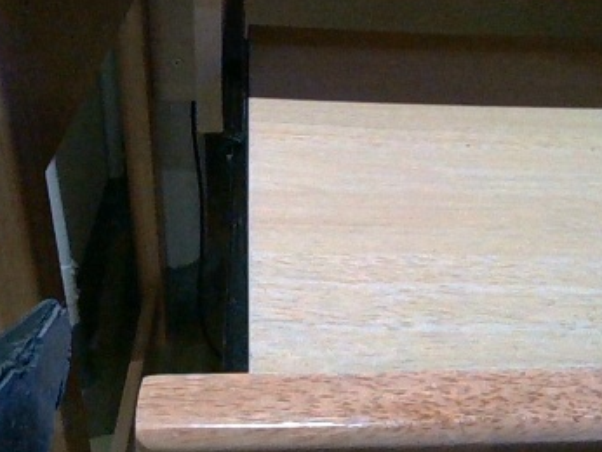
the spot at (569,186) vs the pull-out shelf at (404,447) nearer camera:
pull-out shelf at (404,447)
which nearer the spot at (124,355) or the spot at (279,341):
spot at (279,341)
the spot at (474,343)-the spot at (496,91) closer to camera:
spot at (474,343)
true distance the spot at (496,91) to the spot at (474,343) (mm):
194
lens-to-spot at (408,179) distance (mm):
285
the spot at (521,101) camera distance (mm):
354
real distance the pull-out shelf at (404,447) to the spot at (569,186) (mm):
168
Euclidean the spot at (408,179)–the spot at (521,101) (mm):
107
